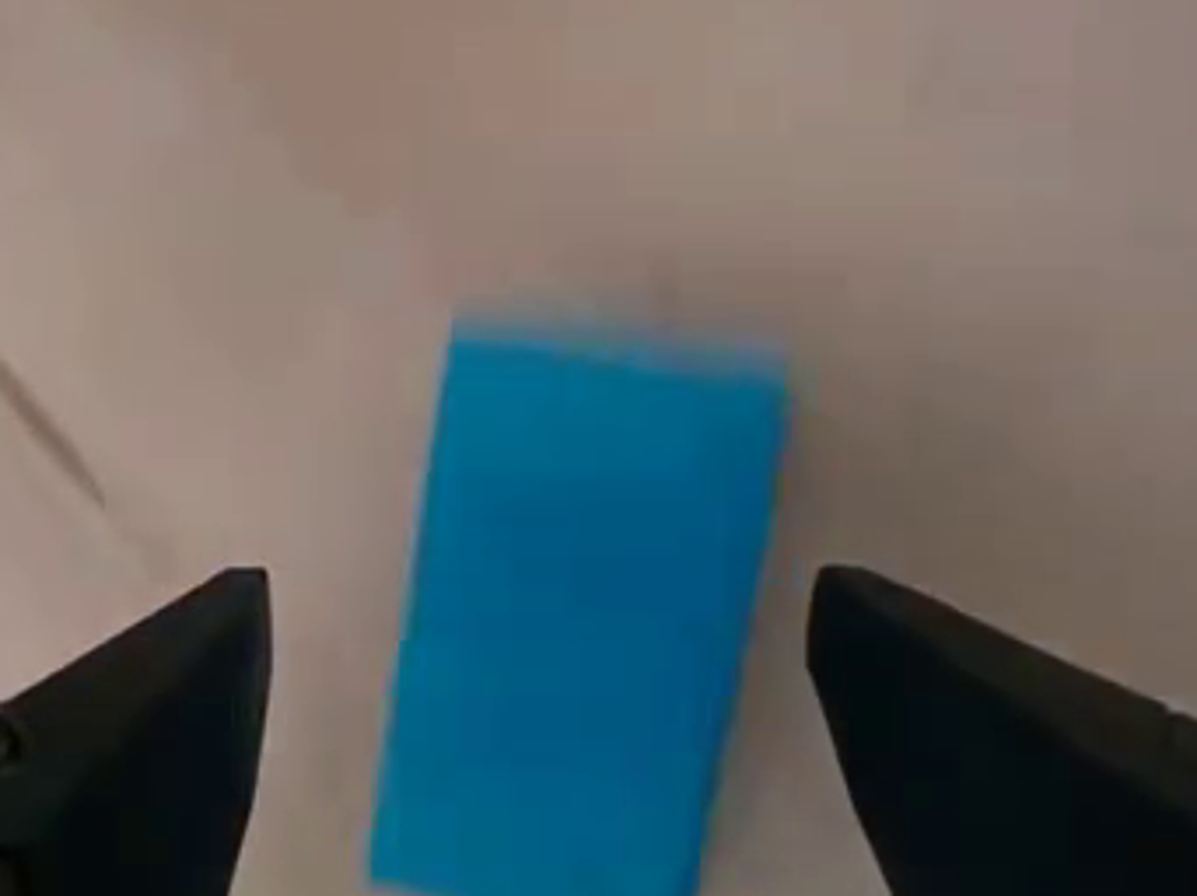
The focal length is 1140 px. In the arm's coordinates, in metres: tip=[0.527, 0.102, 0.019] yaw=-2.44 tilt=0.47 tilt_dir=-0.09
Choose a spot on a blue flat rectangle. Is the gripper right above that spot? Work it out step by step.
Blue flat rectangle: at (579, 645)
Going straight down, the gripper lands at: (580, 597)
Offset right in the image ~ 0.000 m
Offset up in the image ~ -0.006 m
Image right, in the arm's axes = (cos(yaw), sin(yaw)) = (cos(-2.44), sin(-2.44)) = (-0.764, -0.645)
Image up, in the arm's axes = (-sin(yaw), cos(yaw)) = (0.645, -0.764)
Move = offset right * image right + offset up * image up = 0.000 * (-0.764, -0.645) + (-0.006) * (0.645, -0.764) = (-0.004, 0.005) m
Goal = tip + move = (0.527, 0.102) + (-0.004, 0.005) = (0.523, 0.107) m
Distance to move = sqrt((-0.004)**2 + 0.005**2) = 0.006 m
Lined up (within 0.02 m)? 0.006 < 0.02, so yes
